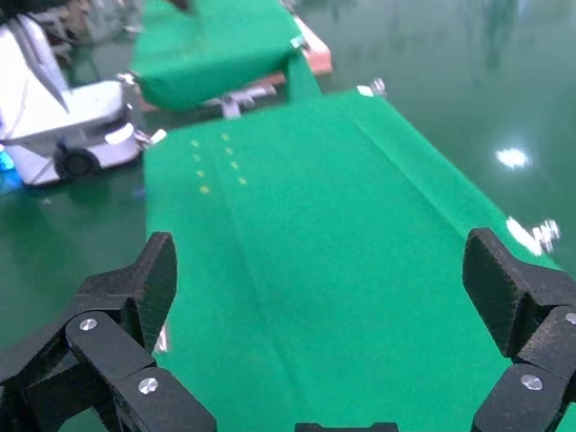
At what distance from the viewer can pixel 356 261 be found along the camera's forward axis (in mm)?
692

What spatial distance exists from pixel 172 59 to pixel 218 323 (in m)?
1.088

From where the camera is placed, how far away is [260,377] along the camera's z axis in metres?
0.572

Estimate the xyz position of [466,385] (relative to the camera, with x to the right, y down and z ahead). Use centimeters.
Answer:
(20.3, 19.3, 51.7)

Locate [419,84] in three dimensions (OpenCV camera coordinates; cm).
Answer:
(65.3, -65.0, 225.9)

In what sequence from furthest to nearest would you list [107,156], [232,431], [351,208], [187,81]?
[107,156] → [187,81] → [351,208] → [232,431]

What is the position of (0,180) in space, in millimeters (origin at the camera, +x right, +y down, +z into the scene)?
(-1309, -163, 2086)

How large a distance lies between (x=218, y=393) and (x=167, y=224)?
0.367 metres

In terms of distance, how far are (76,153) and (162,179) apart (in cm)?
120.5

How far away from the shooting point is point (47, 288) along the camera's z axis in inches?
60.21

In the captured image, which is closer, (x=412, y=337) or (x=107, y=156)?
(x=412, y=337)

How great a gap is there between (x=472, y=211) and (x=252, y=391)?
0.439 meters

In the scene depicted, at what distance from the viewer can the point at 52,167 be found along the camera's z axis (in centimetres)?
197.8

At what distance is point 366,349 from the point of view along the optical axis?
1.897 feet

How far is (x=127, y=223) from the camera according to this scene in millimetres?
1732

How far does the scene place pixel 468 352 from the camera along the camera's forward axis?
0.547m

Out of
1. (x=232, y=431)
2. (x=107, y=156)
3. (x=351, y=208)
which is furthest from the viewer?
(x=107, y=156)

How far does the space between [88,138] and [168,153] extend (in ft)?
3.671

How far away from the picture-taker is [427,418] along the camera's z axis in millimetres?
497

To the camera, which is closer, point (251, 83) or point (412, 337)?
point (412, 337)

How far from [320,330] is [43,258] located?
4.547ft

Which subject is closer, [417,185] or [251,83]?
[417,185]

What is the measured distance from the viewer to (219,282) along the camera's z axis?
0.706 metres
